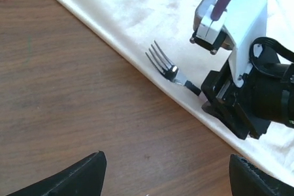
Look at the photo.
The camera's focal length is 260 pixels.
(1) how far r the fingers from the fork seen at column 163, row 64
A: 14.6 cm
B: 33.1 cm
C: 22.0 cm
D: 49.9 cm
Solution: C
